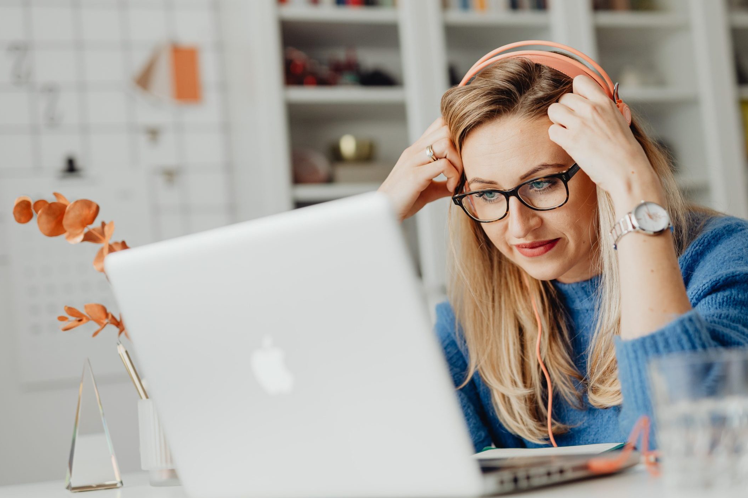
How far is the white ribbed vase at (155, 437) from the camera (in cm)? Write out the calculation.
Opposite edges: (139, 400), (163, 485)
Real span: about 11.0 cm
Span in pixels = sqrt((163 - 139)^2 + (485 - 400)^2) = 88 px
Focal length: about 830 px
Distance from the camera = focal length * real span / span in pixels = 830 * 11.0 / 88 = 103.8 cm
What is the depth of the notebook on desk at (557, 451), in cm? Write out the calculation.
Opposite edges: (473, 455), (620, 447)
Real span: about 16.7 cm
Span in pixels = sqrt((620 - 473)^2 + (455 - 447)^2) = 147 px
Distance from the camera = focal length * real span / span in pixels = 830 * 16.7 / 147 = 94.3 cm
